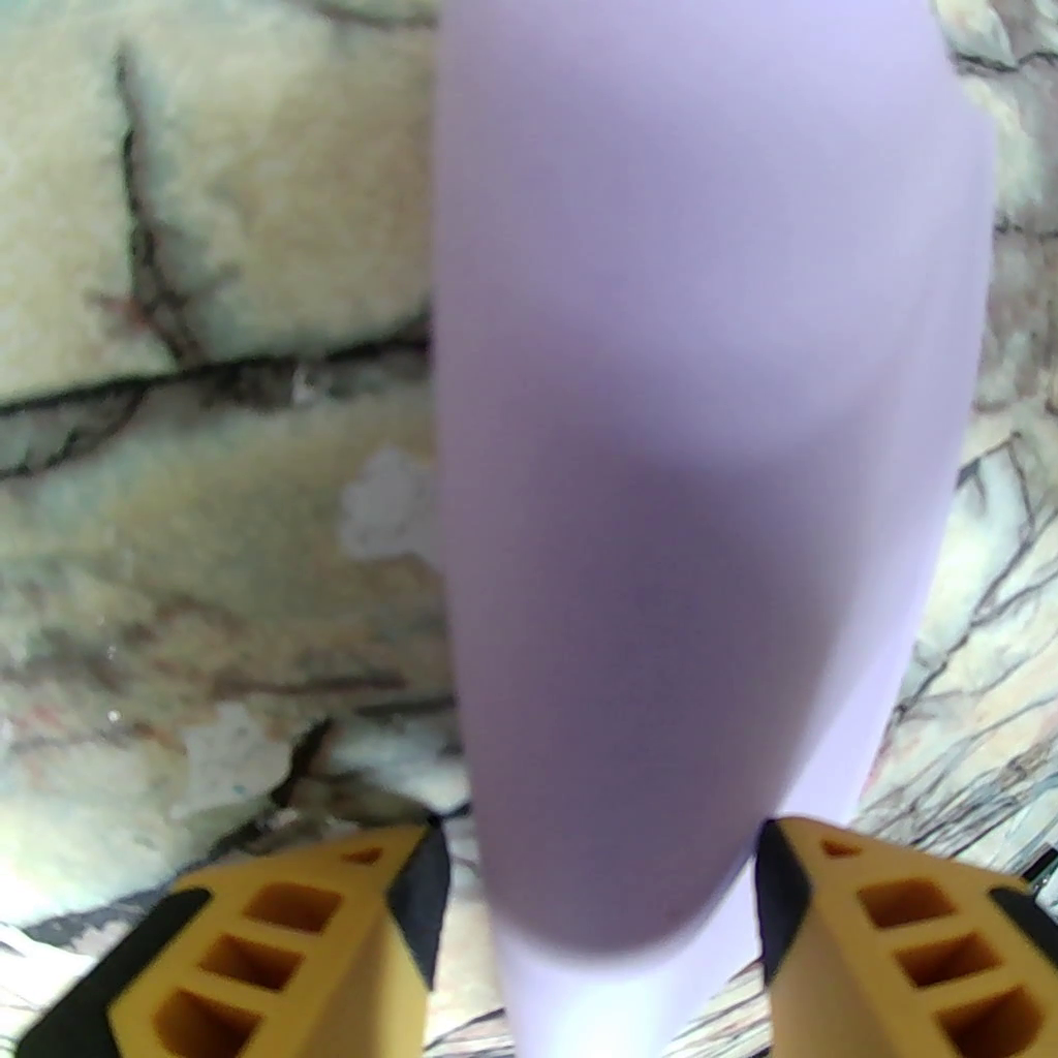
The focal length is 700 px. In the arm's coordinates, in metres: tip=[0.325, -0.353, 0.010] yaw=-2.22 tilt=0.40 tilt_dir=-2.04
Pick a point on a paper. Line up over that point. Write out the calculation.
Paper: pixel (714, 222)
Going straight down, the gripper lands at: (562, 826)
Gap right in the picture ≈ 0.012 m
Gap up in the picture ≈ 0.080 m
Picture right, in the arm's axes = (cos(yaw), sin(yaw)) = (cos(-2.22), sin(-2.22)) = (-0.605, -0.797)
Picture up, in the arm's axes = (-sin(yaw), cos(yaw)) = (0.797, -0.605)
Move = gap right × picture right + gap up × picture up = 0.012 × (-0.605, -0.797) + 0.080 × (0.797, -0.605) = (0.057, -0.058) m
Target = tip + move = (0.325, -0.353) + (0.057, -0.058) = (0.382, -0.411) m
Distance to move = √(0.057² + (-0.058)²) = 0.081 m
Lined up before moving (within 0.02 m)? 0.081 ≥ 0.02, so no
